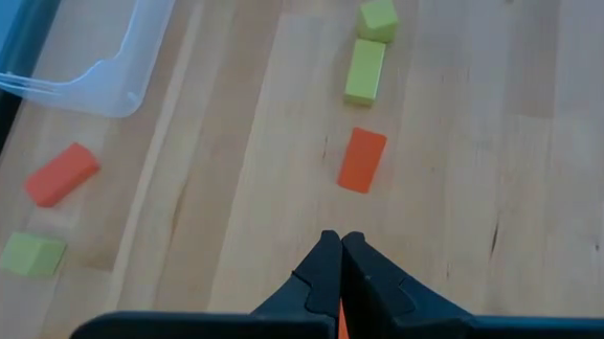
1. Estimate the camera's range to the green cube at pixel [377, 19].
32.8 cm
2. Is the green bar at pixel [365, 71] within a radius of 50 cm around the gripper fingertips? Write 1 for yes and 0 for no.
1
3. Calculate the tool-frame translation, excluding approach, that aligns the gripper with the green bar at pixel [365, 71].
right: 4.6 cm; up: 5.3 cm
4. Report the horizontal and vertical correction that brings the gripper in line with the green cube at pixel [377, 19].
right: 5.7 cm; up: 10.1 cm
